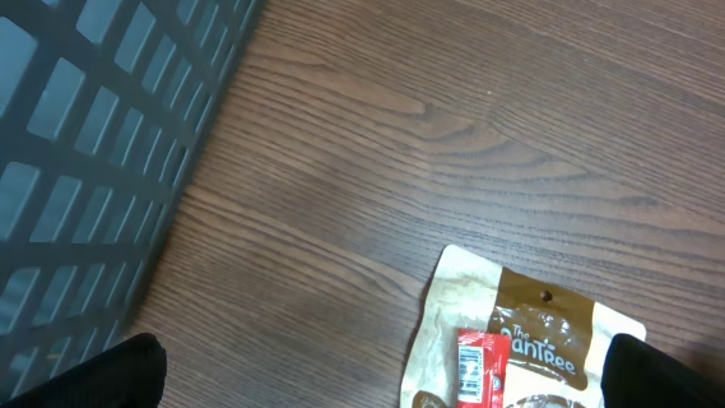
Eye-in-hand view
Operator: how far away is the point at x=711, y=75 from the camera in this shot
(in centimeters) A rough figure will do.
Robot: Around 31 cm
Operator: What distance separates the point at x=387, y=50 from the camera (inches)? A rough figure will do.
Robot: Around 12 in
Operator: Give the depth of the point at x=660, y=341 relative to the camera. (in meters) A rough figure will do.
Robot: Around 0.28 m
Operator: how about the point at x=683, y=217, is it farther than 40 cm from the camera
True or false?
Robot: False
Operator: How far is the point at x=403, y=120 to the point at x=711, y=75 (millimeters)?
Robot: Around 245 mm
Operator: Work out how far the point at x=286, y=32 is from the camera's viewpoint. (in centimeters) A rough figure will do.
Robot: Around 32 cm
